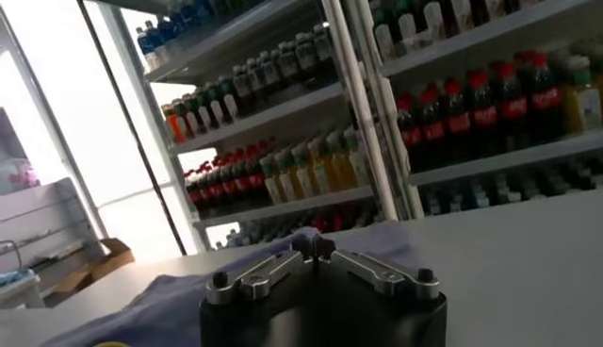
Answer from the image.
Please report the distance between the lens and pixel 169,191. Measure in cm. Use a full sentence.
Looking through the camera, pixel 169,191 is about 247.2 cm away.
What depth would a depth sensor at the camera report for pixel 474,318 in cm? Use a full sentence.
In camera coordinates, pixel 474,318 has a depth of 28.5 cm.
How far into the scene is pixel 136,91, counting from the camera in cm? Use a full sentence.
From where the picture was taken, pixel 136,91 is about 225.3 cm away.
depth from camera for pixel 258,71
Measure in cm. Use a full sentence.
In this image, the depth of pixel 258,71 is roughly 116.7 cm.
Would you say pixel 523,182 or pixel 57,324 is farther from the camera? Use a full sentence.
Of pixel 523,182 and pixel 57,324, the one with the larger depth is pixel 523,182.
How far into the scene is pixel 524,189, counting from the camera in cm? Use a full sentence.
The depth of pixel 524,189 is 94.7 cm.
